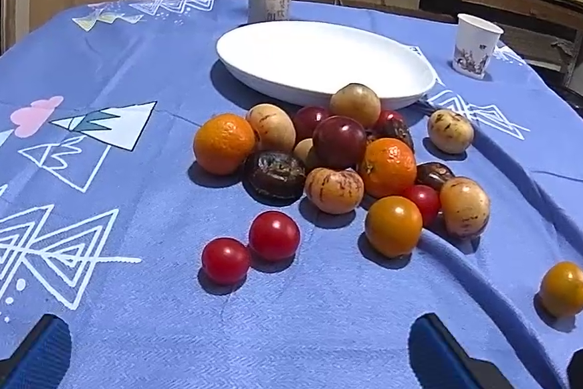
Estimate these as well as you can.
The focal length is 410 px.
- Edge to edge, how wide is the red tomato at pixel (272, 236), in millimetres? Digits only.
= 30
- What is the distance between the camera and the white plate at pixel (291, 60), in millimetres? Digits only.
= 492
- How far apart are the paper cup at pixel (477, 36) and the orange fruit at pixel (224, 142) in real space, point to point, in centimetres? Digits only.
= 43.4
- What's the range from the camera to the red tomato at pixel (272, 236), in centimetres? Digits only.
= 24.1
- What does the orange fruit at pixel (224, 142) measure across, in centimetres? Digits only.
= 4.8
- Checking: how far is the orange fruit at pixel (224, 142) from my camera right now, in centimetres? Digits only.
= 29.1
